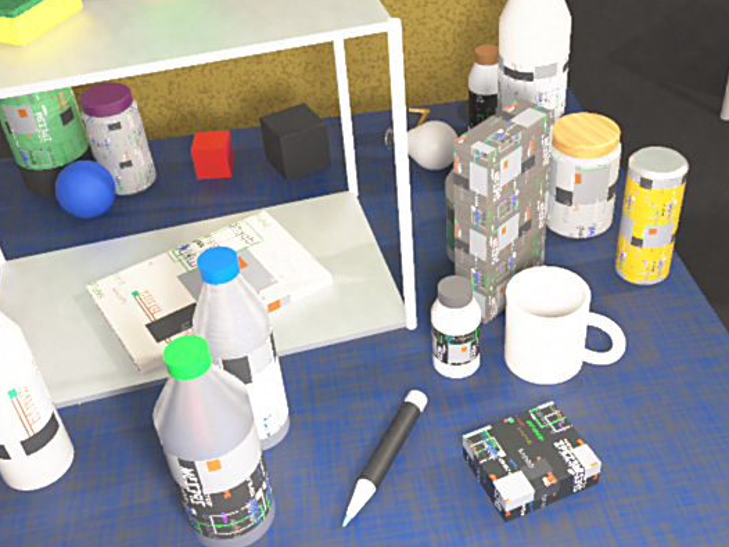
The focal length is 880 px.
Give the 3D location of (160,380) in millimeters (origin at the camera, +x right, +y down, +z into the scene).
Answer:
(-189, 98, 815)

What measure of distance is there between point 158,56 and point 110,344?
330mm

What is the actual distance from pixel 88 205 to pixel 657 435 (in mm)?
655

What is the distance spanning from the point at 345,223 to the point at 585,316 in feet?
1.07

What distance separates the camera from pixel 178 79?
1.41 m

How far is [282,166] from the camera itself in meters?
1.06

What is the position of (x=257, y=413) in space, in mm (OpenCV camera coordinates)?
(-88, 114, 719)

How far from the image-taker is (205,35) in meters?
0.66

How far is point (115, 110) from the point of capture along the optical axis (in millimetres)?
992

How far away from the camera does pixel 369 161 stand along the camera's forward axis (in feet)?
3.56

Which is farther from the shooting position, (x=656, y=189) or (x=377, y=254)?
(x=377, y=254)

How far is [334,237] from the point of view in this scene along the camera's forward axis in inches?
37.76

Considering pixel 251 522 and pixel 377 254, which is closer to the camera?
pixel 251 522

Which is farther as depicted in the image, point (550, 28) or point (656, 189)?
point (550, 28)

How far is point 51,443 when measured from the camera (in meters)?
0.72

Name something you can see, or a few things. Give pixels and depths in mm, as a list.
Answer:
- bottle (535,24): 901 mm
- bulb (428,144): 1019 mm
- marker (385,452): 715 mm
- cube (212,154): 1059 mm

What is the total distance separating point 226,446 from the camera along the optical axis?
606mm

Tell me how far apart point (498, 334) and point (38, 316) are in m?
0.46
